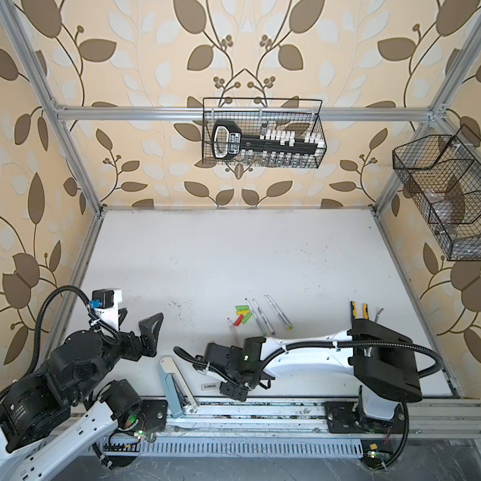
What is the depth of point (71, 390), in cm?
47.1
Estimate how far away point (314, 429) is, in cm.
73.3
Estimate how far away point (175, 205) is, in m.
1.284
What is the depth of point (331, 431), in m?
0.725
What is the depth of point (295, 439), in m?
0.718
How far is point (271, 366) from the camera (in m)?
0.543
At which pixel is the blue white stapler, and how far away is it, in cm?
(181, 401), 75.3 cm
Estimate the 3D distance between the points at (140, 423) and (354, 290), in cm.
75.4
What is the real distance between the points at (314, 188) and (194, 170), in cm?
49.0
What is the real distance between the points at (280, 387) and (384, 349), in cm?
40.7
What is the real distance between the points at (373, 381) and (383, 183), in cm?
95.3
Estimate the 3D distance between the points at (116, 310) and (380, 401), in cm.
52.4
